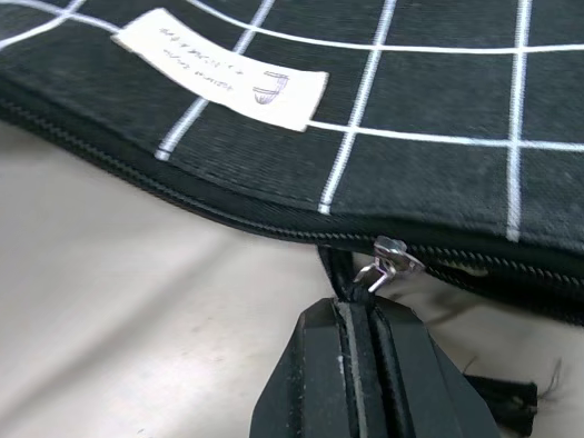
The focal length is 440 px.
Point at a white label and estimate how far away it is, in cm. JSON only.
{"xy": [276, 95], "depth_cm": 11.8}
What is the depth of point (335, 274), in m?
0.10
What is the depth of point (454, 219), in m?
0.10
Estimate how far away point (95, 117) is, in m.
0.11
